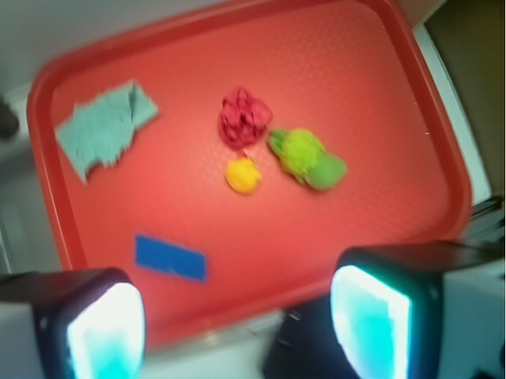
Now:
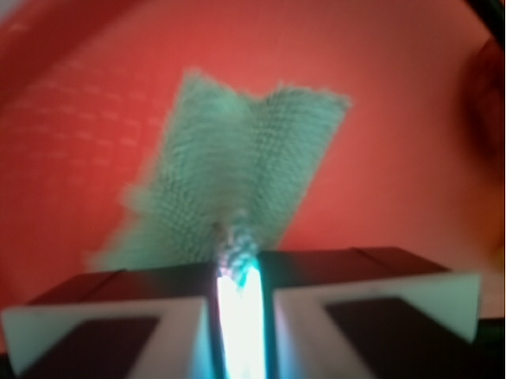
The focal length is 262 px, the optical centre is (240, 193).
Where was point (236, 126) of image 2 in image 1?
[142, 97]
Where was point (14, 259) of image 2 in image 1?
[57, 118]
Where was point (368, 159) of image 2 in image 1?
[186, 124]
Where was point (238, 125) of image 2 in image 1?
[143, 97]
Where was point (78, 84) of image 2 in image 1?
[101, 68]
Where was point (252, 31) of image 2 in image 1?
[163, 69]
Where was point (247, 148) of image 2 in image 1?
[143, 105]
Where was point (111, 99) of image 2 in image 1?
[109, 77]
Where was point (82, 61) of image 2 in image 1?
[105, 61]
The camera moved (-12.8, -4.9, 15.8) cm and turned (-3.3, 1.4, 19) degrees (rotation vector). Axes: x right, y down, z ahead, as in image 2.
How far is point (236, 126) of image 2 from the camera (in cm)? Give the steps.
Match in image 1: (142, 97)
Lens distortion: small
Corrected for the turn = (142, 97) rotated by (3.3, -1.4, -19) degrees = (103, 118)
Parallax in x = 103 − 236 = -133 px
Pixels from centre = 103 − 240 = -137 px
Depth = (focal length × move right − pixels from centre × move ahead) / parallax = (262 × (-12.8) − (-137) × 15.8) / (-133) = (-3353.6 − (-2164.6)) / (-133) = -1189 / (-133) = 8.9 cm
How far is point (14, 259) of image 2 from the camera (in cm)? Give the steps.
Match in image 1: (57, 118)
Lens distortion: too large to triangulate
Estimated depth ≈ 8.9 cm
